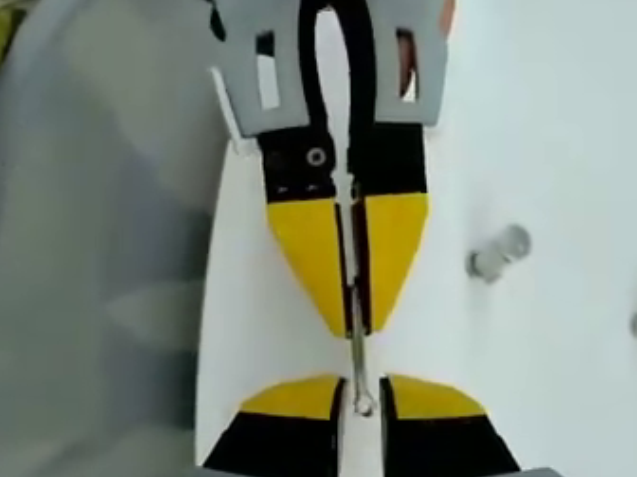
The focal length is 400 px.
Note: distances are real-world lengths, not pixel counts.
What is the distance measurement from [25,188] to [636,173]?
1.448ft

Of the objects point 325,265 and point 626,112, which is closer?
point 325,265

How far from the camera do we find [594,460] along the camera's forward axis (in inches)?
8.07

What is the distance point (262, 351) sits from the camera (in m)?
0.255

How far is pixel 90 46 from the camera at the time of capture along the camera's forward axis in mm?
219

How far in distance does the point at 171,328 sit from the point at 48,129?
0.163 m

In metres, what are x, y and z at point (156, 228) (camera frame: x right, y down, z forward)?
(-0.119, -0.006, 0.279)

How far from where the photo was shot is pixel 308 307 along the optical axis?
26.0 cm

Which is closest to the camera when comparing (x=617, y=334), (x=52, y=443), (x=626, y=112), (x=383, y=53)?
(x=383, y=53)

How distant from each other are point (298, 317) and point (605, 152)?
0.897 feet

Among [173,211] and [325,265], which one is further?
[173,211]

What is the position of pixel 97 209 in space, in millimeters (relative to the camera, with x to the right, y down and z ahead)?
(-145, -16, 236)

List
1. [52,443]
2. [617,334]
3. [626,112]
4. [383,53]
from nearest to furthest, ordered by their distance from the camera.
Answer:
[383,53] < [52,443] < [617,334] < [626,112]

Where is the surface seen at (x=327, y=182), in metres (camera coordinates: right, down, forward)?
(0.002, -0.016, 0.118)

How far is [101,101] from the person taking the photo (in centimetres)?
23.4

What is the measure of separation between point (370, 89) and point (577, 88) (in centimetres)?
27.7

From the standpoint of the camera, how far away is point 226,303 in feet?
0.872

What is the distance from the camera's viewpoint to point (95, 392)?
8.45 inches

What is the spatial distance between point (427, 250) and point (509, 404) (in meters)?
0.119

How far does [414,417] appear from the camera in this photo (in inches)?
3.43

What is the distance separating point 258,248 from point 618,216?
0.274m

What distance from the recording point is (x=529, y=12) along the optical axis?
0.307 meters

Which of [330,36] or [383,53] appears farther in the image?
[330,36]
